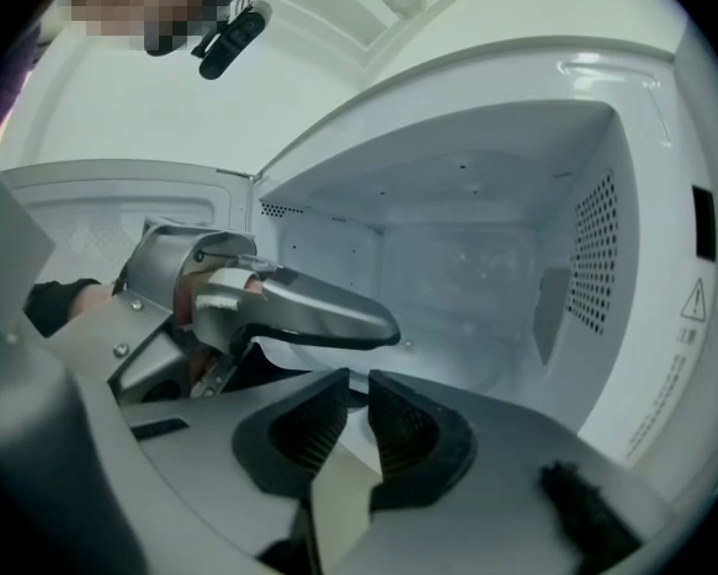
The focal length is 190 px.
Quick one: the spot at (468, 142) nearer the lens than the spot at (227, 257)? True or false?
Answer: true
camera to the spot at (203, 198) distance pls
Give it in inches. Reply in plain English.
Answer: It's about 6.0 inches away.
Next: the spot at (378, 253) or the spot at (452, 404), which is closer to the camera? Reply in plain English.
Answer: The spot at (452, 404), it seems.
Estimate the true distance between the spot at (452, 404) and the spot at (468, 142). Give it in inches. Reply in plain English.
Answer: About 4.4 inches, straight-line.
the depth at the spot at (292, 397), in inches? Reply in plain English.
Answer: About 2.8 inches.
